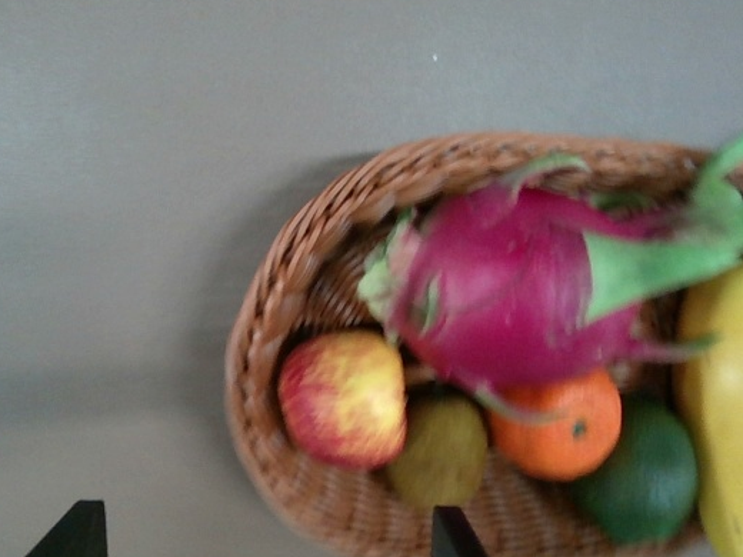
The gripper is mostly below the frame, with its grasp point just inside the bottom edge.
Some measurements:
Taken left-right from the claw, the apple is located 0.028 metres to the right.
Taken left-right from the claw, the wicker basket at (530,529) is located 0.142 metres to the right.
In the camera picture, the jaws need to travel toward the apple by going up.
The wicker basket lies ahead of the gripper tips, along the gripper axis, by 0.151 metres.
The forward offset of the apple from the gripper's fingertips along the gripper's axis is 0.090 metres.
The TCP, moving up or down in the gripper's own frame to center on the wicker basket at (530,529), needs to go 0.069 metres down.
